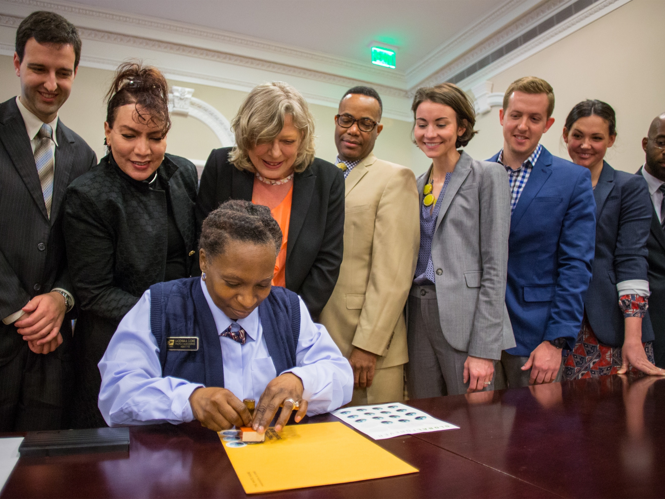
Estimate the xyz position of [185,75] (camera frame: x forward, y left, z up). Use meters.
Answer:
(6.18, 1.83, 2.15)

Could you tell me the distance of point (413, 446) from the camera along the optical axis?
106cm

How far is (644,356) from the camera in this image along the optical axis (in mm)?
2145

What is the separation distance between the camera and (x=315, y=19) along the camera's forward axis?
228 inches

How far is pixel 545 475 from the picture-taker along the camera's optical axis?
92 cm

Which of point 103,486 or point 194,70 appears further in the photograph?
point 194,70

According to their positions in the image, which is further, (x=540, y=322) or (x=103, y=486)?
(x=540, y=322)

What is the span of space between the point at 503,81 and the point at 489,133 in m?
0.61

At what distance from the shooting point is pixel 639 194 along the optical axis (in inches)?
93.5

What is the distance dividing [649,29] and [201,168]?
4.72 metres

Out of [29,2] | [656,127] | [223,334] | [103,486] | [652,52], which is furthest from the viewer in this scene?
[29,2]

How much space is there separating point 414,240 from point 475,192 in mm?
314

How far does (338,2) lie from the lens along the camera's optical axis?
5.41 metres

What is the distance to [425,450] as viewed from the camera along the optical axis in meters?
1.04

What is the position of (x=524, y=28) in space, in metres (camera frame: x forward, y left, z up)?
(5.47, -2.06, 2.38)

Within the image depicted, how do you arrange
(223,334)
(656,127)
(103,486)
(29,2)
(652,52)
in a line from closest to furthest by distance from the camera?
(103,486)
(223,334)
(656,127)
(652,52)
(29,2)

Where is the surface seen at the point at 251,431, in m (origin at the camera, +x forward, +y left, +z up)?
(1.05, 0.17, -0.38)

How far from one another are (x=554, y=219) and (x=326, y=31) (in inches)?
189

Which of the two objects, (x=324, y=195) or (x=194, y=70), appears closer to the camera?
(x=324, y=195)

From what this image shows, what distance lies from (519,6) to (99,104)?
4744 millimetres

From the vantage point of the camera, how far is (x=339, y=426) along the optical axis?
47.2 inches

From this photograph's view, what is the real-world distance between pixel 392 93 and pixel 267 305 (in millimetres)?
6528

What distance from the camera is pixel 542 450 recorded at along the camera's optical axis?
1.05 meters
